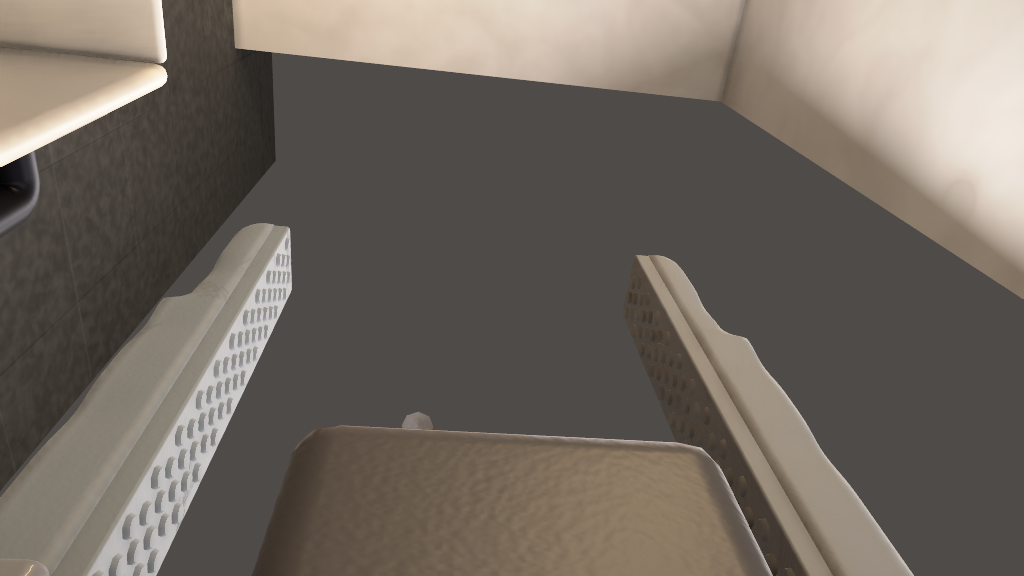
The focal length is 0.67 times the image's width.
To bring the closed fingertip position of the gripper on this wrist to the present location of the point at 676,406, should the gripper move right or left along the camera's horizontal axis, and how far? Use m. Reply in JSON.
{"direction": "right", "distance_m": 0.043}

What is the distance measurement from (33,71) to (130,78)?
26mm

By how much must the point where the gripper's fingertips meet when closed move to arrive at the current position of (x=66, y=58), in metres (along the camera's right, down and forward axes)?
(-0.136, -0.072, 0.062)

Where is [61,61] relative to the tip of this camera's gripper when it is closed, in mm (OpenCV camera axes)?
(-135, -70, 58)

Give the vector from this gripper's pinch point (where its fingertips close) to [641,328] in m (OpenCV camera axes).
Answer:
(0.041, 0.013, -0.010)

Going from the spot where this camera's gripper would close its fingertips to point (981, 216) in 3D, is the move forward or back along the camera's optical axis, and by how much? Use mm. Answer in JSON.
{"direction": "forward", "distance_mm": 1753}

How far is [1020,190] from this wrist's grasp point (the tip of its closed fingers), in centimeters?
211.6

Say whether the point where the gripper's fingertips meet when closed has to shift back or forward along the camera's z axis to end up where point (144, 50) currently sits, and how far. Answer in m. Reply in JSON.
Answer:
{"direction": "forward", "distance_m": 0.068}

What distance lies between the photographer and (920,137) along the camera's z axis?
2194 millimetres

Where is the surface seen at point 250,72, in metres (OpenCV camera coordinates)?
(-1.458, -1.201, 3.875)

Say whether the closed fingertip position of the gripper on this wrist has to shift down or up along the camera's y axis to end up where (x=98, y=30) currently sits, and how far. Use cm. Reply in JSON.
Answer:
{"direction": "up", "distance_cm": 8.2}

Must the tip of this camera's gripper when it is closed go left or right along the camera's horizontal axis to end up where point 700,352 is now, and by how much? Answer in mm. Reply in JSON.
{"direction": "right", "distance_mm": 47}

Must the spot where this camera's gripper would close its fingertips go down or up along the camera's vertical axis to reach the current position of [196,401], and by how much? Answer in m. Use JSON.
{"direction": "down", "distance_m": 0.021}

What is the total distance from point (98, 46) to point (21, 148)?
0.298 ft

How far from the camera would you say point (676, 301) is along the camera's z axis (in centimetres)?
14.7

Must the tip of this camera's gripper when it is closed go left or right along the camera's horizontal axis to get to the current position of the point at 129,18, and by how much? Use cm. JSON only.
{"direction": "left", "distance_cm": 11.6}

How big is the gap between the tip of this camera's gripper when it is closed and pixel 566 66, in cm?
374.6

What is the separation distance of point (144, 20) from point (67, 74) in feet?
0.112

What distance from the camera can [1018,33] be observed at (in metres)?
1.843

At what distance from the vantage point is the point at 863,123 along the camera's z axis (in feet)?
8.210
